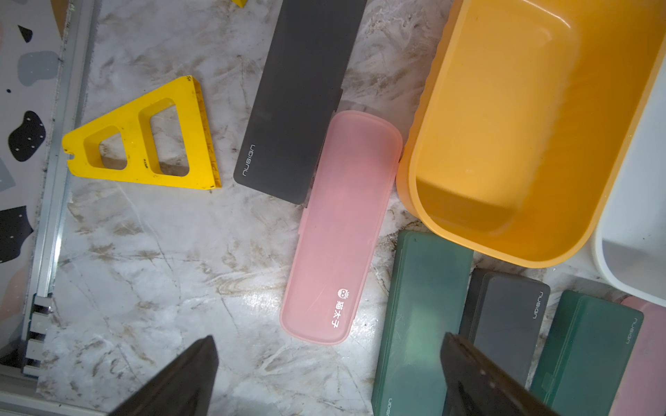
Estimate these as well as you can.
Q1. Find the offset of the black case at 299,97 from the fingertip point, expressed in the gripper frame. (in m)
A1. left: 0.027 m, up: 0.082 m and forward: 0.167 m

Q2. can u tell if the yellow triangle is left or right of gripper
A2. left

Q3. How far off is the green case at 421,317 from the hand's fingertips (m)?
A3. about 0.171 m

Q4. How far forward along the tool axis does the yellow triangle sit relative to the gripper's fingertips (m)?
A4. about 0.167 m

Q5. To line the tool tip up with the yellow triangle, do you move up or down in the image?
A5. up

